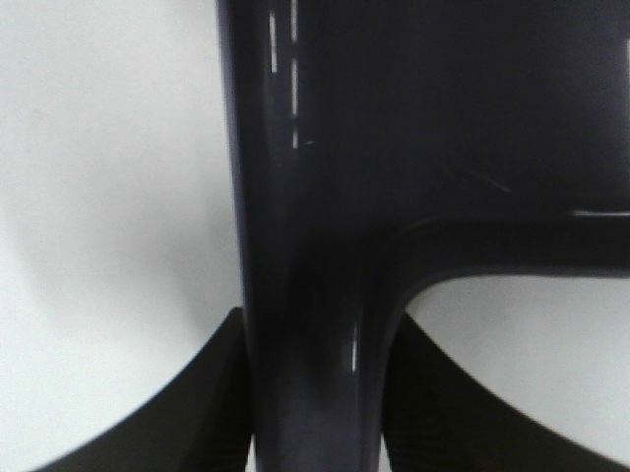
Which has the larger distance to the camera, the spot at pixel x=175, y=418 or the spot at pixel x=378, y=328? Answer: The spot at pixel x=378, y=328.
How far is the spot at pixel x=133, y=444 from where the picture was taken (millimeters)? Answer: About 65 mm.
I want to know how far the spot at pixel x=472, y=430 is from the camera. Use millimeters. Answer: About 71 mm.
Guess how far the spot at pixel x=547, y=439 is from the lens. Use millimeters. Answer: About 69 mm.
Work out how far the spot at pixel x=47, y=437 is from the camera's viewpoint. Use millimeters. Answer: About 149 mm.
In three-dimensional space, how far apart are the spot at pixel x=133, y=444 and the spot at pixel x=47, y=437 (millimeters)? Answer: About 108 mm.
